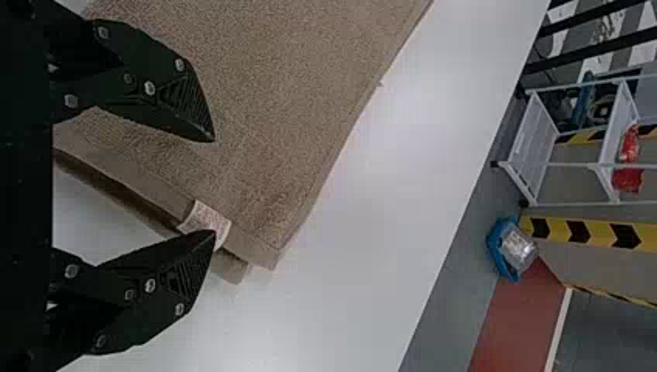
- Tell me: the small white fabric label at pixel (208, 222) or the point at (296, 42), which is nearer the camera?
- That's the small white fabric label at pixel (208, 222).
